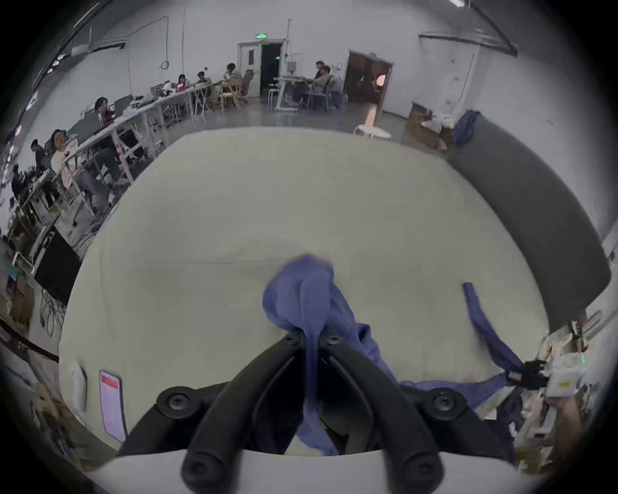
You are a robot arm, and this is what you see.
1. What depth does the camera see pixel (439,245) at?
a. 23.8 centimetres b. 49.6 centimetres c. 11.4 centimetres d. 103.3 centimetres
b.
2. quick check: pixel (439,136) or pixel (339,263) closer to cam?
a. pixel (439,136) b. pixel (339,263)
b.
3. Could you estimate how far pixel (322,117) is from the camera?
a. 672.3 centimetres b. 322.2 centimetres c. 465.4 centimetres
b.
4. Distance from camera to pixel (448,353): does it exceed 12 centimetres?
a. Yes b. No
a.
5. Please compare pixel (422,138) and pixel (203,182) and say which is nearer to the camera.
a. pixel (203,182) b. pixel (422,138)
a.
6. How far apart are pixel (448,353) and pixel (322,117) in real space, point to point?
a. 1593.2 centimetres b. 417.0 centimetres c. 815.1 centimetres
b.
